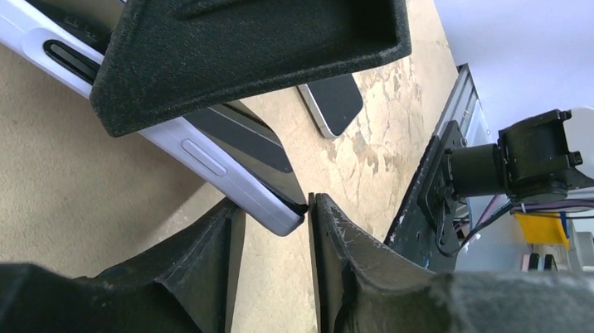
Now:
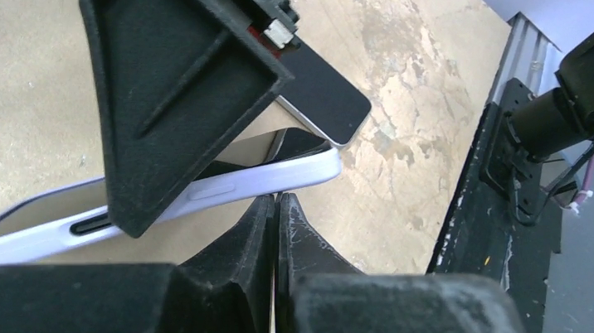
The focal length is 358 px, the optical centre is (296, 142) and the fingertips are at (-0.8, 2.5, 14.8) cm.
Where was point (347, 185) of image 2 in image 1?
[325, 178]
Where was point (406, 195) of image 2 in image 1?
[366, 202]
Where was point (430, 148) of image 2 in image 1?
[391, 163]
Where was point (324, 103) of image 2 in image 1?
[328, 86]
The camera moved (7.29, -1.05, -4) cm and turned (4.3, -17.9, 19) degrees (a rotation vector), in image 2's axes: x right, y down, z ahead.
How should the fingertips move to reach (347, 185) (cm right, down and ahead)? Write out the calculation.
Same point in image 1: (325, 178)
Lens distortion: small
Corrected for the turn = (325, 178) rotated by (-4.3, 17.9, -19) degrees = (460, 177)
Disparity in x = 460 - 347 = 113 px
Pixels from centre = 460 - 296 = 164 px
Depth = (focal length * move right - pixels from centre * move ahead) / disparity = (358 * 7.29 - 164 * (-4)) / 113 = (2609.82 - (-656)) / 113 = 3265.82 / 113 = 28.9 cm
Right of the camera = (x - centre x) * depth / focal length = (347 - 296) * 28.9 / 358 = 4.1 cm
Down from the camera = (y - centre y) * depth / focal length = (185 - 142) * 28.9 / 358 = 3.5 cm
From the fingertips = (right, down, depth) - fingertips = (4.1, 3.5, 28.9) - (-0.8, 2.5, 14.8) = (4.9, 1.0, 14.1) cm
If I closed now, would that point be between the fingertips? no
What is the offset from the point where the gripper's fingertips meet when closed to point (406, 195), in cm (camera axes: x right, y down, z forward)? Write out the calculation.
Same point in image 1: (366, 202)
Lens distortion: small
Corrected for the turn = (366, 202) rotated by (-4.3, 17.9, -19) degrees = (518, 189)
Disparity in x = 518 - 406 = 112 px
Pixels from centre = 518 - 296 = 222 px
Depth = (focal length * move right - pixels from centre * move ahead) / disparity = (358 * 7.29 - 222 * (-4)) / 112 = (2609.82 - (-888)) / 112 = 3497.82 / 112 = 31.2 cm
Right of the camera = (x - centre x) * depth / focal length = (406 - 296) * 31.2 / 358 = 9.6 cm
Down from the camera = (y - centre y) * depth / focal length = (195 - 142) * 31.2 / 358 = 4.6 cm
From the fingertips = (right, down, depth) - fingertips = (9.6, 4.6, 31.2) - (-0.8, 2.5, 14.8) = (10.4, 2.1, 16.4) cm
If I closed now, would that point be between the fingertips? no
